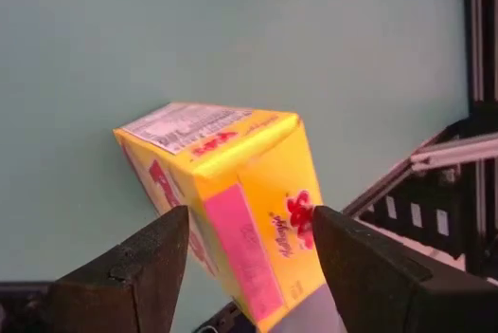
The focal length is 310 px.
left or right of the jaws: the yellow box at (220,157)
left
